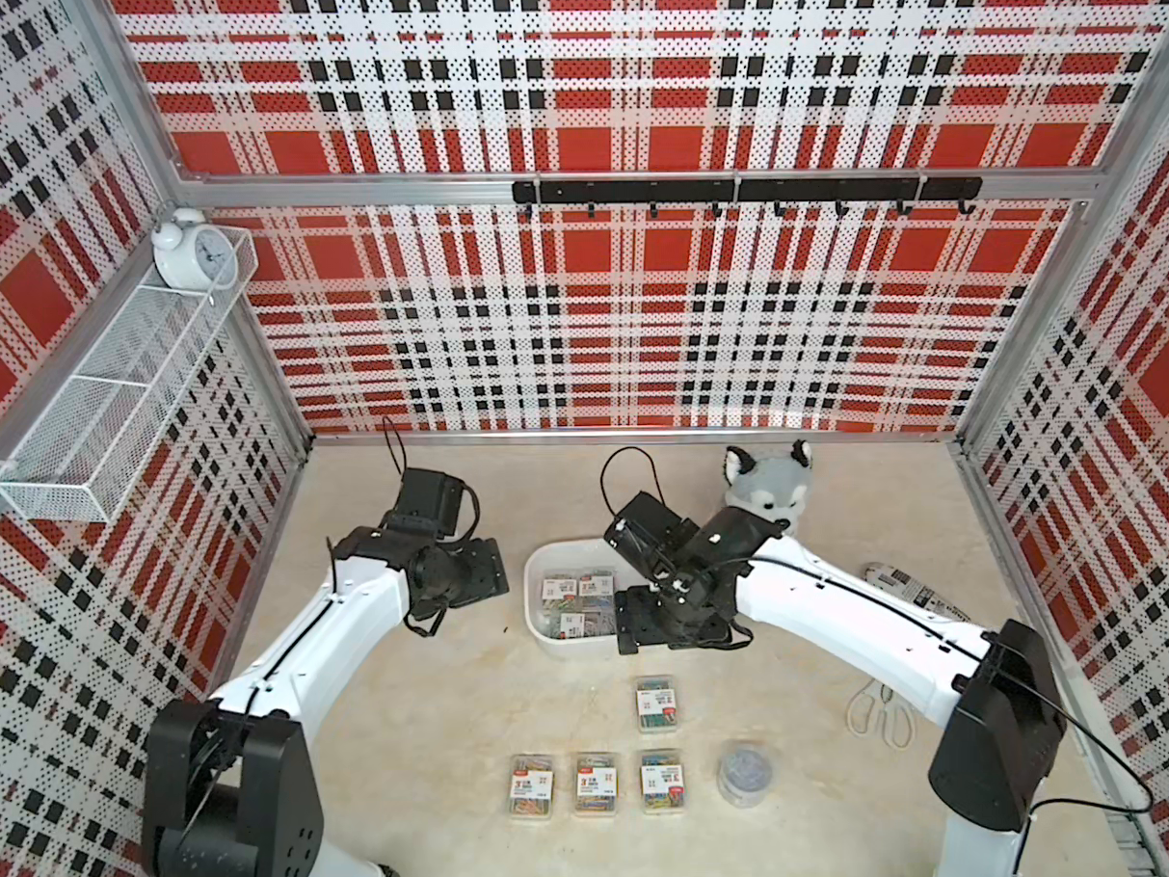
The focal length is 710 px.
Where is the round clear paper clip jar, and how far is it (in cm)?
(743, 775), 84.2 cm
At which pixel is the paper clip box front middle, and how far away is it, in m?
(534, 775), 0.848 m
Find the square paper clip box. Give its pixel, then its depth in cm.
(662, 776), 84.4 cm
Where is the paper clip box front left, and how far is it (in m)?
(597, 774), 0.846 m
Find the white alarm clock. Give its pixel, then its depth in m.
(190, 253), 0.810 m
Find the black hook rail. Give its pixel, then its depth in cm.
(778, 194), 90.7 cm
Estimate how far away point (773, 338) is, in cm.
115.3
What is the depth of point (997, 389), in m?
1.164
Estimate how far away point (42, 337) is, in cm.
71.0
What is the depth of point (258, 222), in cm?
97.1
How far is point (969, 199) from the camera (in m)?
0.915
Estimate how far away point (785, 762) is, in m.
0.879
